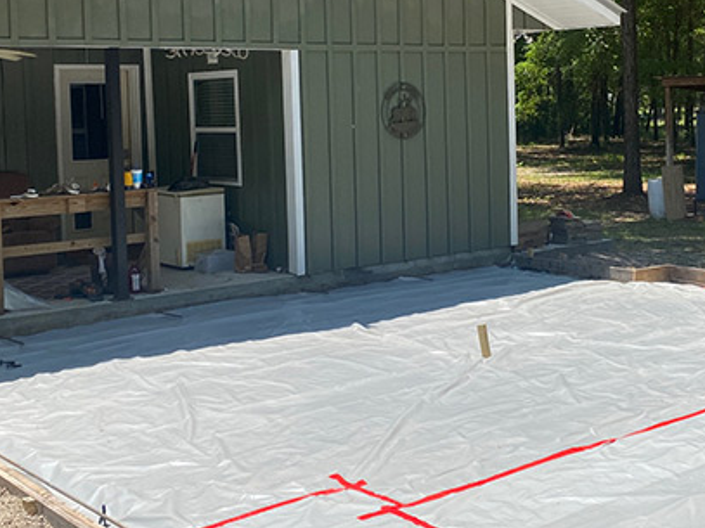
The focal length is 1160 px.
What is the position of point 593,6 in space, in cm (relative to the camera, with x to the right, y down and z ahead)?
(253, -271, 1200)

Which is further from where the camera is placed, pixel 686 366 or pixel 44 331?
pixel 44 331

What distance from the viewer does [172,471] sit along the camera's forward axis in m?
5.71

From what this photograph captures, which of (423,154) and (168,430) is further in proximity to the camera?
(423,154)

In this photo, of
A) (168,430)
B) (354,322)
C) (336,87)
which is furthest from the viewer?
(336,87)

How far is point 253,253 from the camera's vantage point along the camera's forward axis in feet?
37.0

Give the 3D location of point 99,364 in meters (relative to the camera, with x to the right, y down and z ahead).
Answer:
(-1.73, 0.68, 8.08)

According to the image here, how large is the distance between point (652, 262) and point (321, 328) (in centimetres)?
463

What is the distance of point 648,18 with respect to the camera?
79.5 feet

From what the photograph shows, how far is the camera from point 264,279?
1073 cm

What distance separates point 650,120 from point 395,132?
28.7 meters

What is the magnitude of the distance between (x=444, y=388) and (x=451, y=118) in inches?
210

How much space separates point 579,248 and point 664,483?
7787 millimetres

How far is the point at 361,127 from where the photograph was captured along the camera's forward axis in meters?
11.2

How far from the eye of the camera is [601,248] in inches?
512

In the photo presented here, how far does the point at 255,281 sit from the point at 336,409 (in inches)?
159

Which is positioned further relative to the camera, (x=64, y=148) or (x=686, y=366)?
(x=64, y=148)

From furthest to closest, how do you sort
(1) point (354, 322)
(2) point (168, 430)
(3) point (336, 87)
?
(3) point (336, 87)
(1) point (354, 322)
(2) point (168, 430)

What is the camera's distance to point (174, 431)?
6.40 meters

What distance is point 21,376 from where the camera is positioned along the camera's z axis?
25.7 ft

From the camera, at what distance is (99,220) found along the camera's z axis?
42.3 feet

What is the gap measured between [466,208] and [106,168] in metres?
3.93

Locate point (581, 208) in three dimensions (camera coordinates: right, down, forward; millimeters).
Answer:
(3688, -895, 18520)
